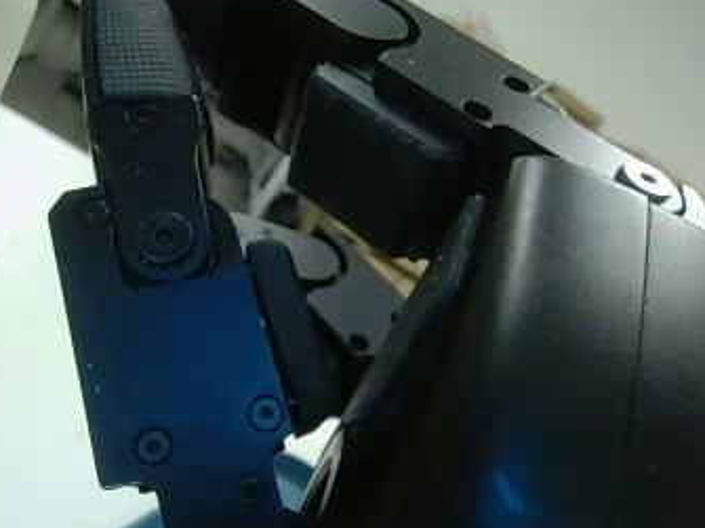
Is the point at column 15, row 480 more than 100 mm from where the picture was taken? Return a boolean.
True
please estimate depth for the point at column 177, row 329
A rough figure will do.
76 mm.
Next, the distance between the point at column 215, row 512 and the point at column 177, row 329. A rough figure will do.
22 mm.
Along the viewing direction, how far away is the point at column 175, row 116? A rough figure will do.
79 mm.
What's the camera's distance to the point at column 215, row 512? A rough figure will do.
73 mm.
From the camera, how far is the point at column 184, row 335? A rough figure will do.
76 mm.
